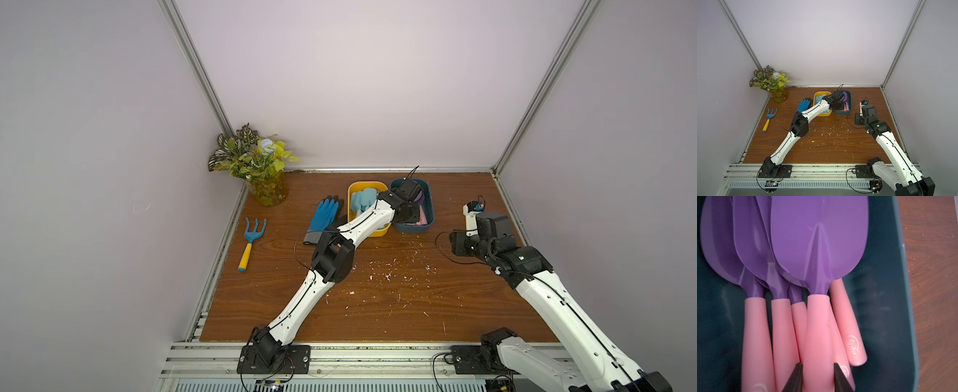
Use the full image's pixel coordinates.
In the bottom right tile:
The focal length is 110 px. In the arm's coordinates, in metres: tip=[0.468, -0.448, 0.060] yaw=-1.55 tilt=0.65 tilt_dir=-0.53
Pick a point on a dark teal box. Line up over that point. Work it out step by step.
Dark teal box: pixel (903, 280)
Going straight down, the gripper lands at: (816, 364)
Gap right in the image ≈ 0.075 m
Gap up in the image ≈ 0.068 m
Image right, in the arm's axes = (cos(yaw), sin(yaw)) = (cos(-1.55), sin(-1.55)) = (0.021, -1.000)
Image up, in the arm's axes = (-sin(yaw), cos(yaw)) = (1.000, 0.021)
Move = gap right × image right + gap up × image up = 0.075 × (0.021, -1.000) + 0.068 × (1.000, 0.021) = (0.070, -0.074) m
Goal = tip + move = (0.468, -0.448) + (0.070, -0.074) = (0.538, -0.522) m
Length of the move = √(0.070² + (-0.074)²) = 0.102 m
Lined up already (within 0.02 m)? 0.102 ≥ 0.02, so no
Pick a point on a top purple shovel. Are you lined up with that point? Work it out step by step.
Top purple shovel: pixel (818, 246)
Going straight down, the gripper lands at: (816, 364)
Gap right in the image ≈ -0.003 m
Gap up in the image ≈ 0.090 m
Image right, in the arm's axes = (cos(yaw), sin(yaw)) = (cos(-1.55), sin(-1.55)) = (0.021, -1.000)
Image up, in the arm's axes = (-sin(yaw), cos(yaw)) = (1.000, 0.021)
Move = gap right × image right + gap up × image up = -0.003 × (0.021, -1.000) + 0.090 × (1.000, 0.021) = (0.090, 0.005) m
Goal = tip + move = (0.468, -0.448) + (0.090, 0.005) = (0.558, -0.443) m
Length of the move = √(0.090² + 0.005²) = 0.090 m
Lined up (within 0.02 m)? 0.090 ≥ 0.02, so no
